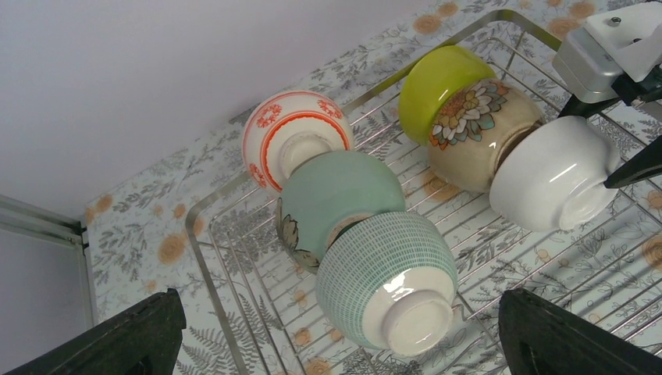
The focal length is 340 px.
Hey, the gripper's getting a bit close to the flowered bowl located at <488, 116> — which way should it scoot sideways to line up?
[A] right
[B] left
A

Out of the white bowl located at <550, 194> and the yellow-green bowl located at <449, 68>, which is farther from where the gripper's fingertips are?
[A] the yellow-green bowl
[B] the white bowl
A

If the gripper's fingertips can go 30 centimetres, is the pale mint green bowl located at <393, 242> too far away to reach in a straight line?
[A] Yes
[B] No
B

To head to the flowered bowl located at <488, 116>, should the white bowl located at <550, 194> move down or up in the image?
[A] up
[B] down
A

